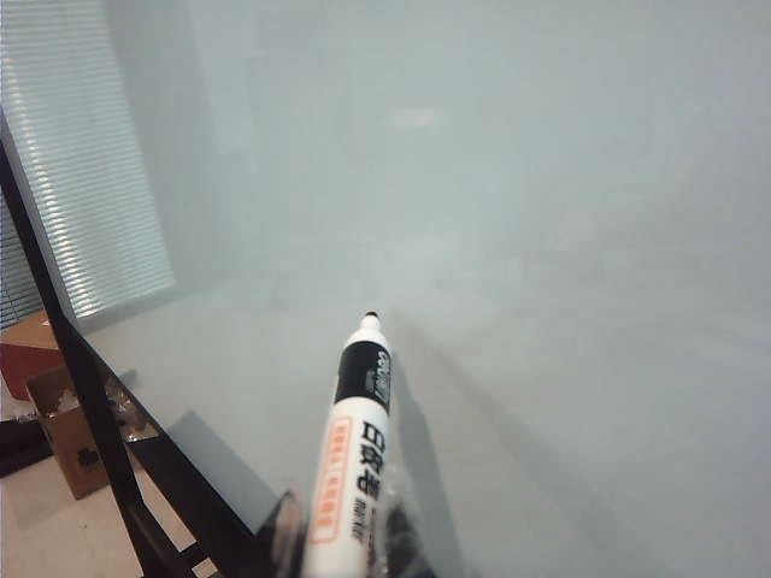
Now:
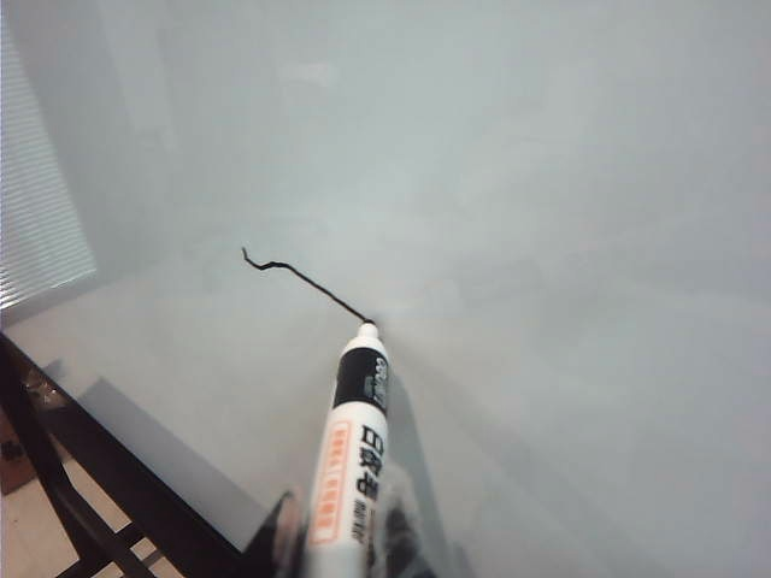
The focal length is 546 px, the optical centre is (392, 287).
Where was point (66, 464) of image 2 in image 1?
[139, 477]
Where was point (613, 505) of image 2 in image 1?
out of view
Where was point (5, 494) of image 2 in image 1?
[77, 498]
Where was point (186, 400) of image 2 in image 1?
[287, 456]
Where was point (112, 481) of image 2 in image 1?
[196, 518]
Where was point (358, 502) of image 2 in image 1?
on the gripper
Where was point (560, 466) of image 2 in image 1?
out of view
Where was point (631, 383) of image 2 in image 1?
out of view
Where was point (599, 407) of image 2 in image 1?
out of view
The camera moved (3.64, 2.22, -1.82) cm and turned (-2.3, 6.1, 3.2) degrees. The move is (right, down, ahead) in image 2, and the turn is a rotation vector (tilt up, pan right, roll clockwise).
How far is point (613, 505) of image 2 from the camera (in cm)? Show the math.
In image 1: out of view, so can't triangulate
Depth ≈ 15.0 cm
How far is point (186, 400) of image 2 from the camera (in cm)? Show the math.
In image 1: (287, 456)
Lens distortion: small
With the camera's turn undone = (287, 456) rotated by (2.3, -6.1, -3.2) degrees = (236, 444)
Shift in x = 236 - 186 = 50 px
Pixels from centre = 236 - 392 = -156 px
Depth = (focal length * move right - pixels from centre * move ahead) / shift = (546 * 3.64 - (-156) * (-1.82)) / 50 = (1987.44 - 283.92) / 50 = 1703.52 / 50 = 34.1 cm
